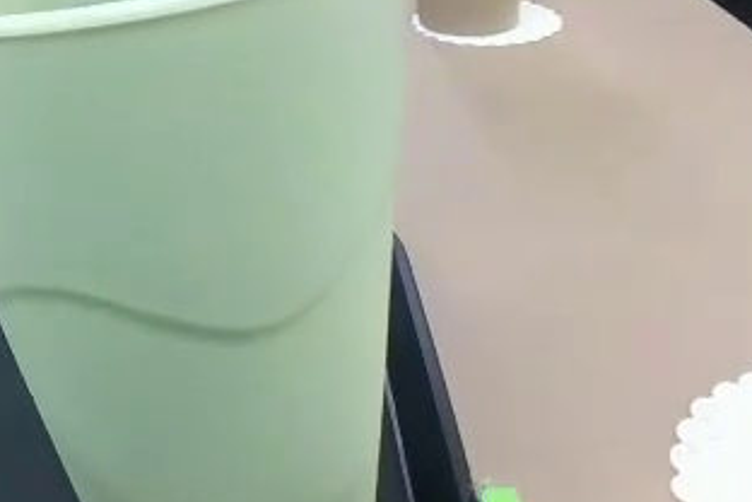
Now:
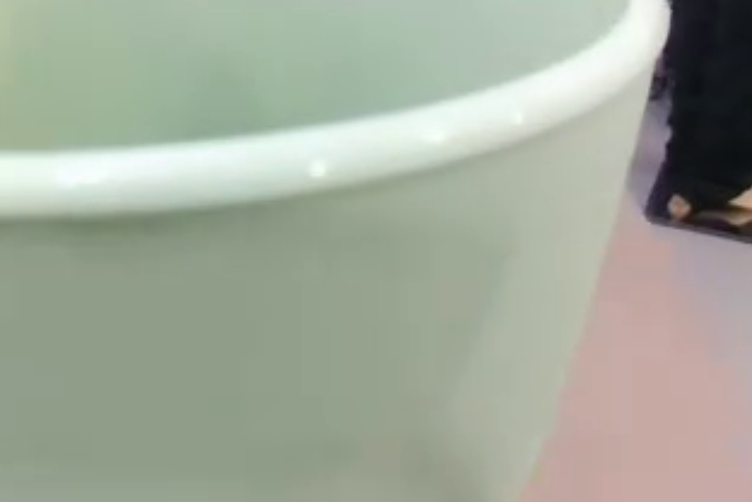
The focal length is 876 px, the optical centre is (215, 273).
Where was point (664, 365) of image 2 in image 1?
out of view
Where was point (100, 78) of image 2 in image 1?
out of view
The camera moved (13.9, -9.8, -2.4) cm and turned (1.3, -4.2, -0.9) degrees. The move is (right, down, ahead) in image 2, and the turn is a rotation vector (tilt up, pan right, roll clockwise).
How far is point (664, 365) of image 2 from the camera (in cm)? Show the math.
Match in image 1: out of view, so can't triangulate
Depth ~ 36.5 cm
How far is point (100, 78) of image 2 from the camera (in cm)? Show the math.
Match in image 1: out of view, so can't triangulate
Depth ~ 11.6 cm
